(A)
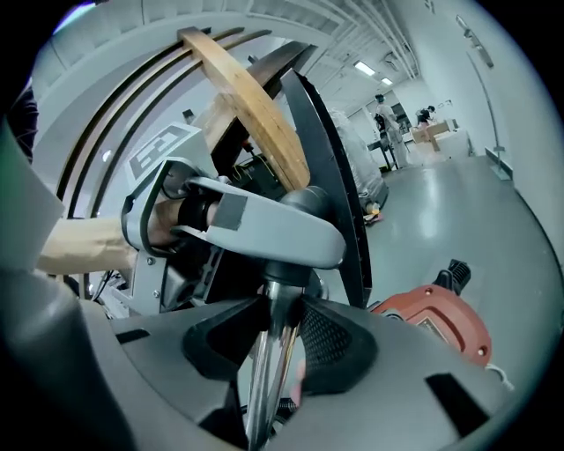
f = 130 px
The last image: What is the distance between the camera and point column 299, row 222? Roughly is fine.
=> about 9 cm
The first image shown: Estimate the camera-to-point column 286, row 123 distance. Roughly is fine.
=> about 57 cm
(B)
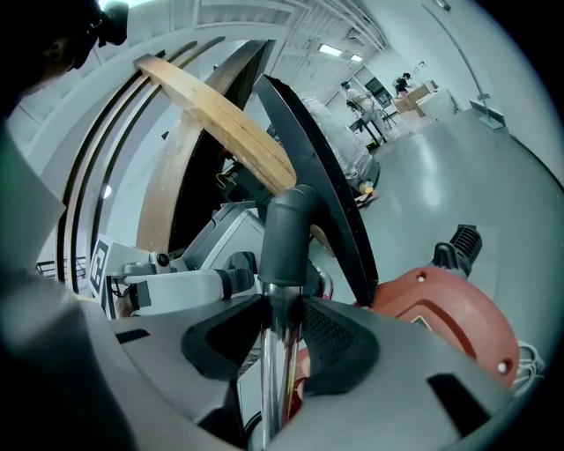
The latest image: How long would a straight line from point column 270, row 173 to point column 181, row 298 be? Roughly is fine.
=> about 59 cm
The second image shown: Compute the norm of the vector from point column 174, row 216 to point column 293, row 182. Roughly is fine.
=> about 60 cm
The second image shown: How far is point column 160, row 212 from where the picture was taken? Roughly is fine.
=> about 51 cm
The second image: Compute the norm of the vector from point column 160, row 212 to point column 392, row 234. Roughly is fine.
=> about 121 cm
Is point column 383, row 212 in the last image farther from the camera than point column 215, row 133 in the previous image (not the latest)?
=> yes
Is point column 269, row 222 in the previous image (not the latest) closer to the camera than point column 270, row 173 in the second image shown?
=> yes
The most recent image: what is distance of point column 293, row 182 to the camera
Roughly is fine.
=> about 61 cm
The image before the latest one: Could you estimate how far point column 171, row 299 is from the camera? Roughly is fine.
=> about 10 cm
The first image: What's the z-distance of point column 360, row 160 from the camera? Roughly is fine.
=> about 98 cm
